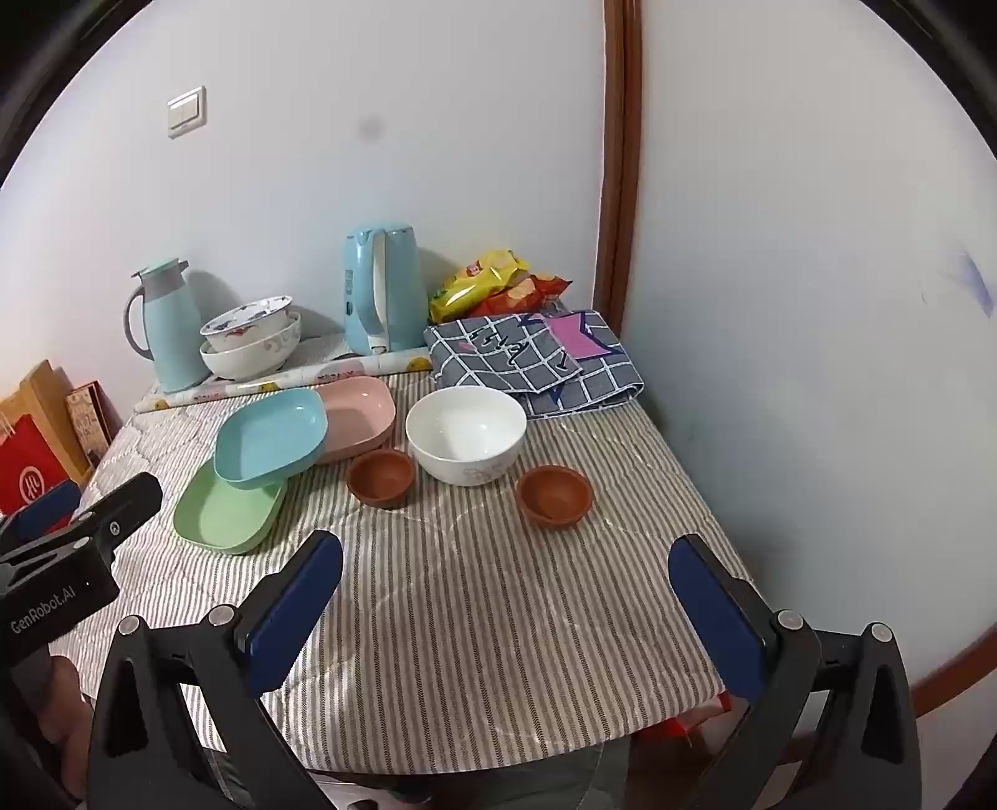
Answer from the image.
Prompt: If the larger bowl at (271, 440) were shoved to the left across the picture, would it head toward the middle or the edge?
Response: the edge

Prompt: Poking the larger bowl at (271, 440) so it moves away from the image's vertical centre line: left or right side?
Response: right

